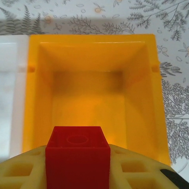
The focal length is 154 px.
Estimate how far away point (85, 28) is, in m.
0.232
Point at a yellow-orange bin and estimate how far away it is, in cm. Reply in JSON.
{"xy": [36, 98], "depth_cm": 13.6}
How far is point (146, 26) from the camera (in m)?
0.230
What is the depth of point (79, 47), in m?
0.146
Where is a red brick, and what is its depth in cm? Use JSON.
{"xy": [77, 151], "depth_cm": 6.3}
